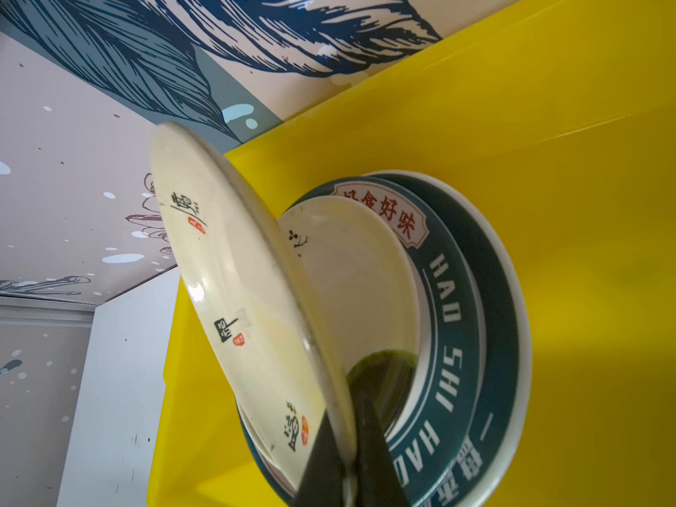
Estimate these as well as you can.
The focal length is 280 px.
the cream plate near (231, 273) distance from viewpoint: 16.3 cm
dist the cream plate near (231, 273) to the surface at (76, 279): 51.2 cm
foreground pick, the surface at (96, 232) vs the surface at (481, 303): The surface at (481, 303)
the surface at (85, 486) or the surface at (549, 38) farther away: The surface at (85, 486)
further back: the surface at (175, 459) or the surface at (44, 311): The surface at (44, 311)
